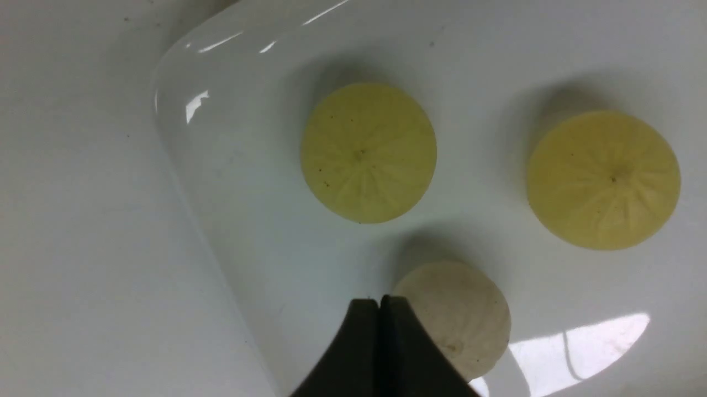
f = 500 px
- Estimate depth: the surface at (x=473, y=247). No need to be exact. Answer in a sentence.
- The camera sees the surface at (x=473, y=247) at a depth of 228 mm.
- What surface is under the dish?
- The dish sits on a plain, pale surface.
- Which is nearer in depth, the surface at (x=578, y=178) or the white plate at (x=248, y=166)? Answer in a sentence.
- Of the surface at (x=578, y=178) and the white plate at (x=248, y=166), the camera is closer to the surface at (x=578, y=178).
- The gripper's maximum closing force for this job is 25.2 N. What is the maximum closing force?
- 25.2 N
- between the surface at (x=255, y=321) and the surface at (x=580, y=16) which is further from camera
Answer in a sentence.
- In this photo, of the surface at (x=255, y=321) and the surface at (x=580, y=16), the more distant one is the surface at (x=255, y=321).
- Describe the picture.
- A dark gripper tip reaches over a shiny white dish holding two round yellow objects and one round beige object.
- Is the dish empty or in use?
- It is in use, with a few round objects resting in it.
